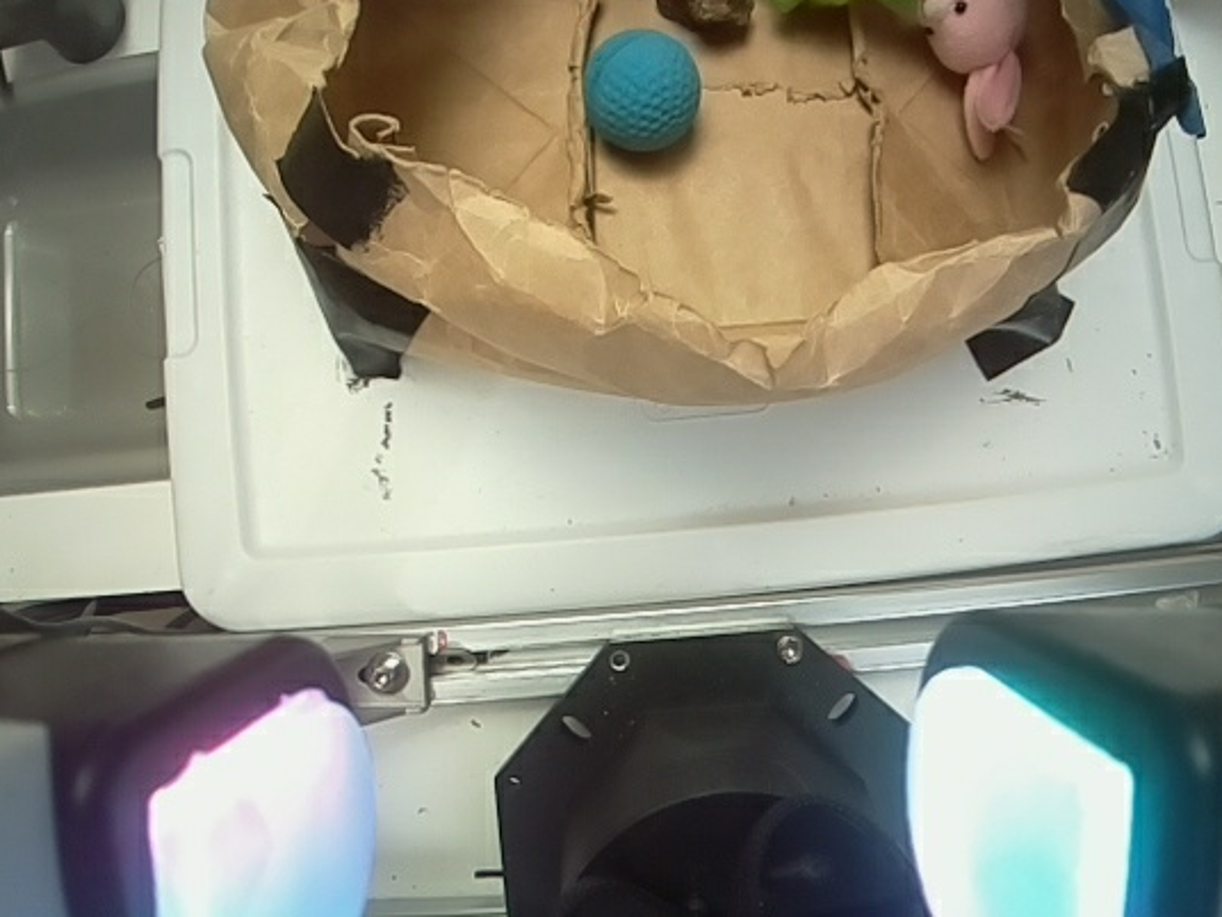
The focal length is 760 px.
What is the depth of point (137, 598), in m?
0.290
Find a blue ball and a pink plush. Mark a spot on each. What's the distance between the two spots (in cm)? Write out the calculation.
Blue ball: at (641, 80), depth ≈ 24.7 cm
Pink plush: at (972, 12), depth ≈ 24.8 cm
Difference across the image ≈ 11.7 cm
Depth difference = 24.8 - 24.7 = 0.1 cm
Total distance = √(difference across the image² + depth difference²) = √(11.7² + 0.1²) = 11.7 cm
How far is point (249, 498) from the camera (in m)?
0.280
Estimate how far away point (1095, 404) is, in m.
0.269
